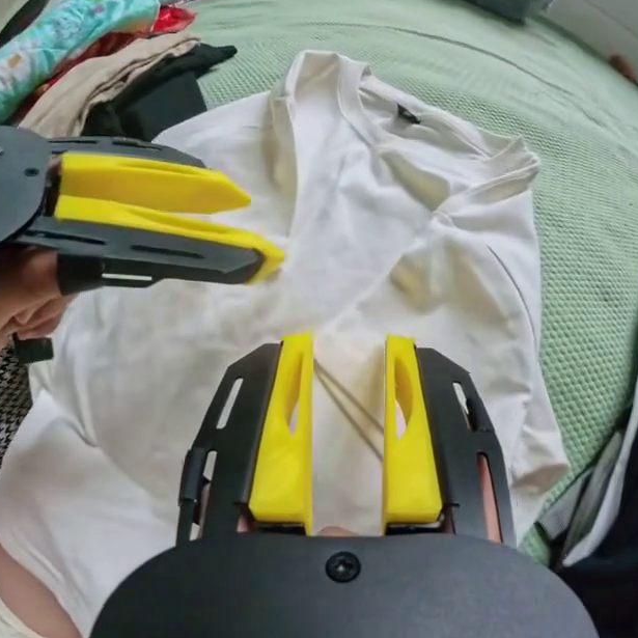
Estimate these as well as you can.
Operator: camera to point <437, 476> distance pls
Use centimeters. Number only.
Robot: 6.1
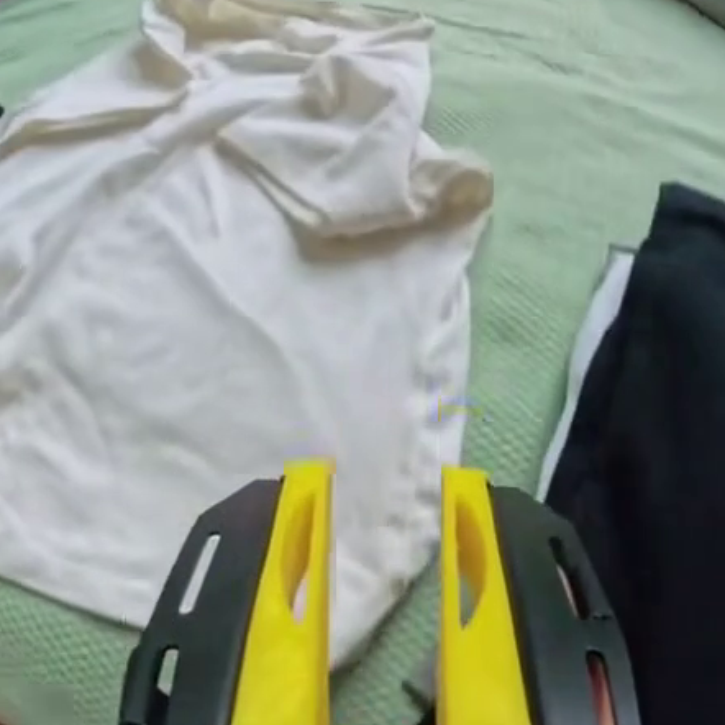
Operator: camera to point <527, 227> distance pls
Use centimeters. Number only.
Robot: 30.9
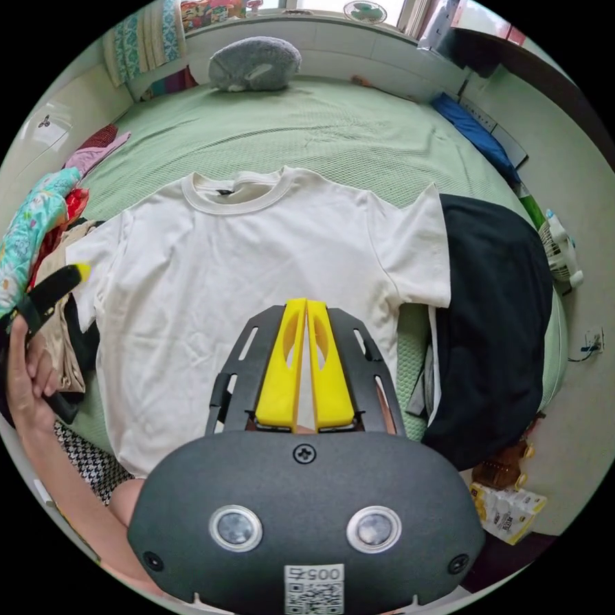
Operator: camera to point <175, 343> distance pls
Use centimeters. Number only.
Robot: 22.4
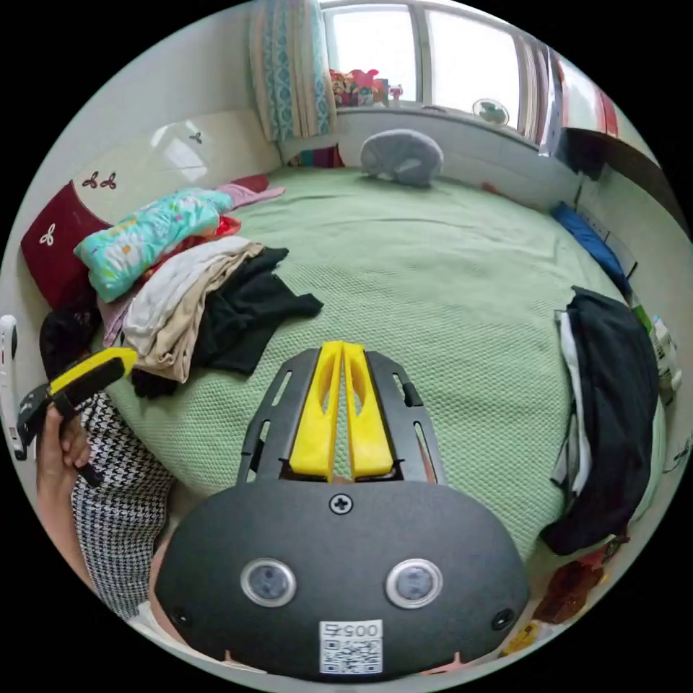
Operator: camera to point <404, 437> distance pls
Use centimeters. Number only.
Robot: 6.7
